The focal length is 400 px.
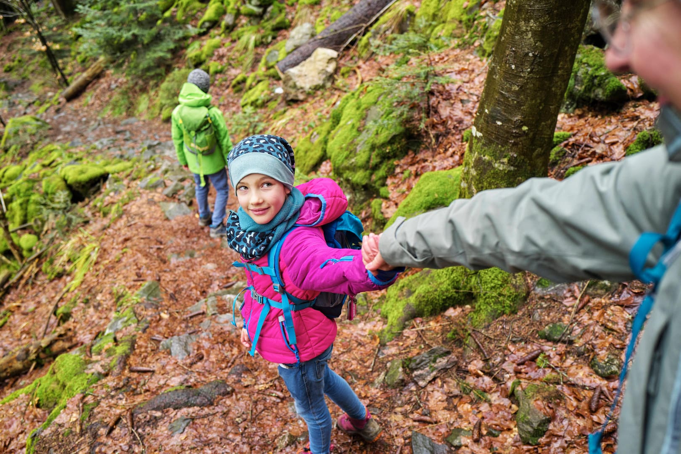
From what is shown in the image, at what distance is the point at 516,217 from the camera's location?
1.36 meters

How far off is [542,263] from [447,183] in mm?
3395

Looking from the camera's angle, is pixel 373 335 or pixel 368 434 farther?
pixel 373 335

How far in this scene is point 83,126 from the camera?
14078 millimetres

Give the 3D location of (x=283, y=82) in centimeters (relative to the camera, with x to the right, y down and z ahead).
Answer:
(-144, -364, 998)

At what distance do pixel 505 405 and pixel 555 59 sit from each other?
2.68 m

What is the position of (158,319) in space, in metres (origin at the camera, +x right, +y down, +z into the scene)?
(-2.43, 1.23, 5.30)

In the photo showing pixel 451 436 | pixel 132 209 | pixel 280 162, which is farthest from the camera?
pixel 132 209

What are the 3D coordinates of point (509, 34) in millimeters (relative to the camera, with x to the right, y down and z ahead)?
(1282, -1460, 3000)

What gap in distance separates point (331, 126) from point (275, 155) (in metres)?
5.32

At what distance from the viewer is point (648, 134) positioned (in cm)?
380

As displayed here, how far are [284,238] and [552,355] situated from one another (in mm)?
2461

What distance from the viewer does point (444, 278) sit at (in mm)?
4082

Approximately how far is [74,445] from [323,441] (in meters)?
2.46

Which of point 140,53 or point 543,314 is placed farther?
point 140,53

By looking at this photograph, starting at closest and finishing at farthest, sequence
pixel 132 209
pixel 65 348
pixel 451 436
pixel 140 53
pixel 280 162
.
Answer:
pixel 280 162
pixel 451 436
pixel 65 348
pixel 132 209
pixel 140 53

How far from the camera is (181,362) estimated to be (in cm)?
457

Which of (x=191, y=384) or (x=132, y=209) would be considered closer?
(x=191, y=384)

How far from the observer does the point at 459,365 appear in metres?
3.58

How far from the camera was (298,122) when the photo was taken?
9.05 m

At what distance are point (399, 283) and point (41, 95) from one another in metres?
20.3

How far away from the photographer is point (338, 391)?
9.99ft

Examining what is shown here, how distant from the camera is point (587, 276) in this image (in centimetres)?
127
